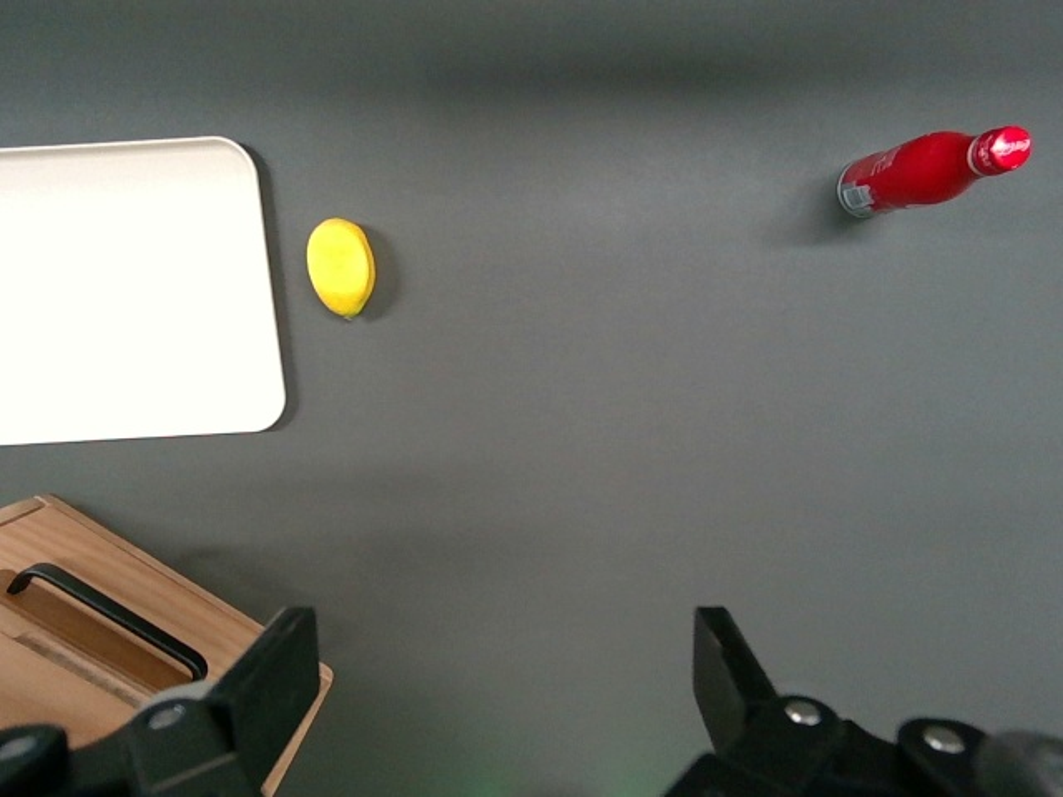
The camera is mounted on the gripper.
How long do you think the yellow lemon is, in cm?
8.1 cm.
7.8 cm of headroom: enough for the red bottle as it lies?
No.
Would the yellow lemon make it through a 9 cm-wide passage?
Yes.
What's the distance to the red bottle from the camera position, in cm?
44.9 cm.
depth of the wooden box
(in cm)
48.2 cm.
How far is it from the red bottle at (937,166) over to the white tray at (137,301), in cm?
67.6 cm.
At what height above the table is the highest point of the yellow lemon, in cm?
4.1 cm.
